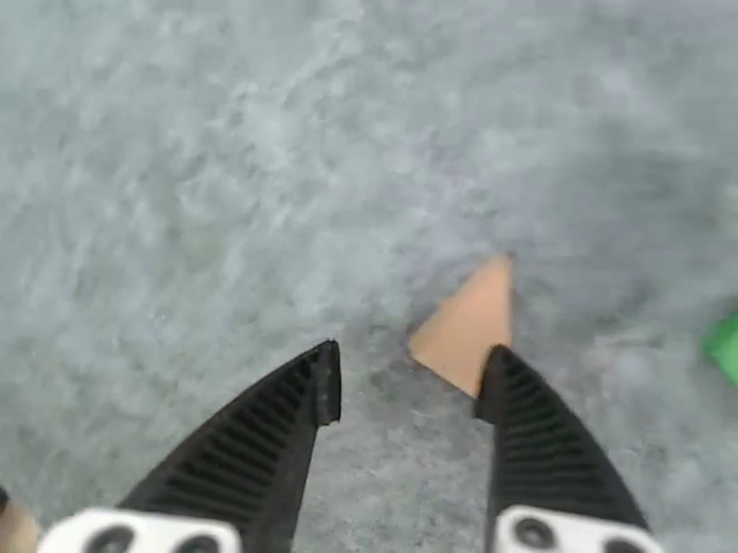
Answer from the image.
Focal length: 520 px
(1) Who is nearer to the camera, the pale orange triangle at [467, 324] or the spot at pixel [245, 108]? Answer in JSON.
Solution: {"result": "spot at pixel [245, 108]"}
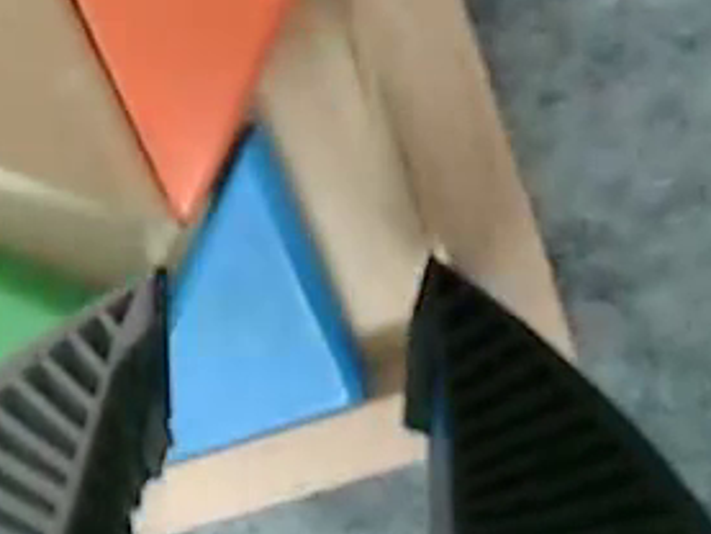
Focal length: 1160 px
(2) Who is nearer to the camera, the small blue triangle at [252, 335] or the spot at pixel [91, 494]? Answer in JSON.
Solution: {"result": "spot at pixel [91, 494]"}
